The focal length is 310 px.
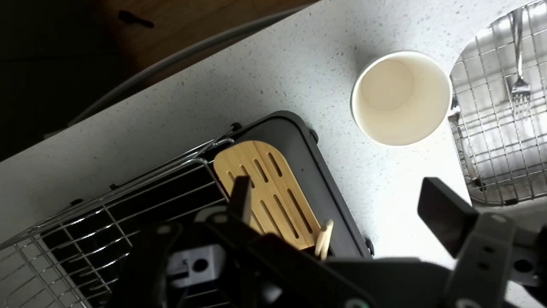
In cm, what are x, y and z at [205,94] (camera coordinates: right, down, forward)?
(-10.2, -8.8, 45.5)

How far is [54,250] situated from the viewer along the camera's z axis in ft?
1.626

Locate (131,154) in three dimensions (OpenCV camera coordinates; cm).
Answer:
(-23.7, -0.1, 51.5)

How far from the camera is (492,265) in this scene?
0.084 m

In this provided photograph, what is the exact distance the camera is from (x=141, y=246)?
0.323 ft

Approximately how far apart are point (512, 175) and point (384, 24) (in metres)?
0.464

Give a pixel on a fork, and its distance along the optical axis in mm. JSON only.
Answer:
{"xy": [519, 63], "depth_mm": 544}

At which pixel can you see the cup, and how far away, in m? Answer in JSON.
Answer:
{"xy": [421, 122], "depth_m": 0.319}

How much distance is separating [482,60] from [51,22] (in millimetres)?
1281

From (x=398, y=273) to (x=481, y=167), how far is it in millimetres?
663

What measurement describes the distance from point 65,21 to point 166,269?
4.535 ft

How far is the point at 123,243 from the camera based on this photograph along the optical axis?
0.461m

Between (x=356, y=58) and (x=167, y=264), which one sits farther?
(x=356, y=58)

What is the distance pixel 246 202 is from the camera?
13.1 cm

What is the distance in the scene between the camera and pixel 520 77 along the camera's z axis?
0.554 metres

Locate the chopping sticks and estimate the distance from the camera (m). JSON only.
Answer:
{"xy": [324, 240], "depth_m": 0.268}

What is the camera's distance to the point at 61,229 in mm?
468

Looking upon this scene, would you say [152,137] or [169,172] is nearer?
[169,172]

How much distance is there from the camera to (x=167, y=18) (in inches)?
52.79

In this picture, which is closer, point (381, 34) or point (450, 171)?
point (381, 34)
